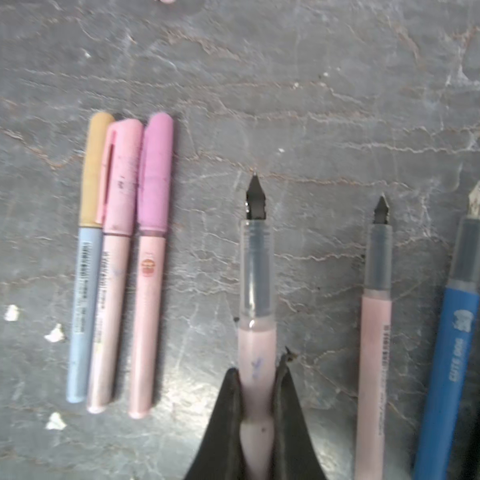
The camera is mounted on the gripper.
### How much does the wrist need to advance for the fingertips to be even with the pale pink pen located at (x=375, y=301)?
3 cm

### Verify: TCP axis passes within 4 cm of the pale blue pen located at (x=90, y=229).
nope

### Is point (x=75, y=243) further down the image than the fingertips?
nope

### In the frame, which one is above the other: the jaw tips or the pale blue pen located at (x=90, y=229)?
the pale blue pen located at (x=90, y=229)

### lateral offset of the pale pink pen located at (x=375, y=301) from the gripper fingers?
right by 5 cm

